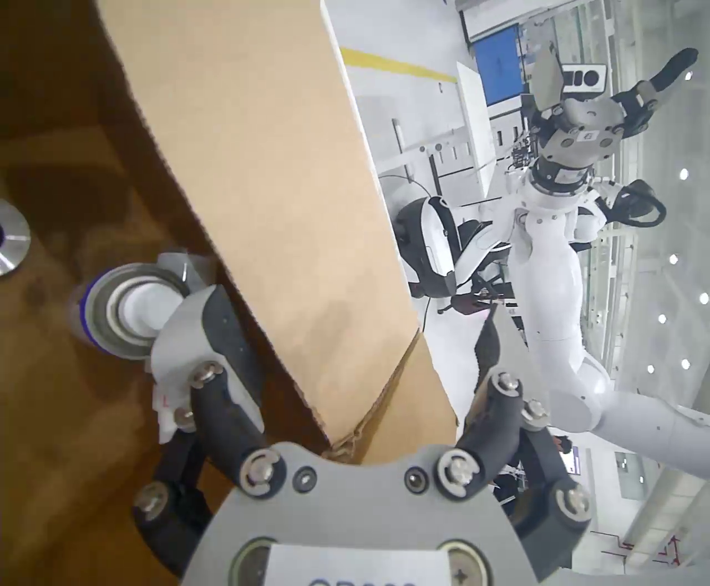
The distance between the camera and pixel [346, 61] comes out to 156.1 centimeters.
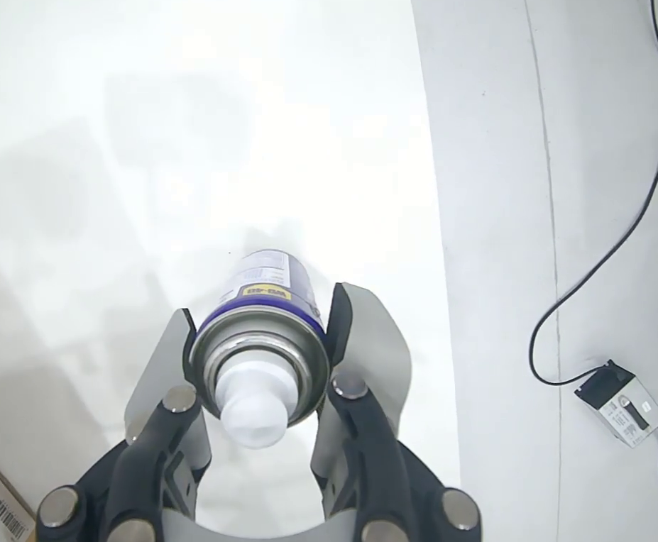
The distance between the camera and the small adapter at [620, 403] comes out to 94.9 centimeters.
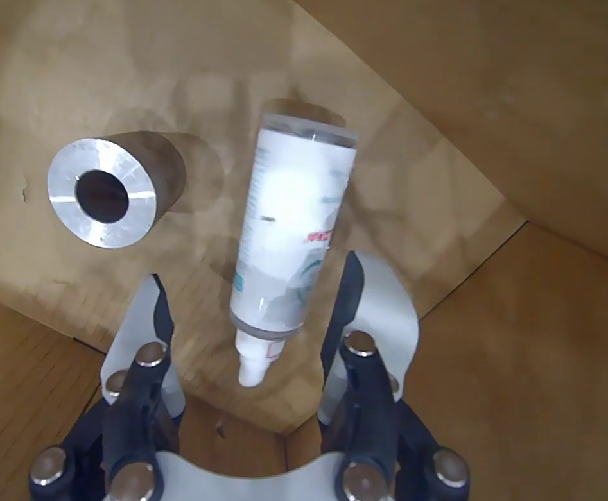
The distance between the camera and the hollow metal cylinder at [109, 192] comes out to 11.1 centimeters.
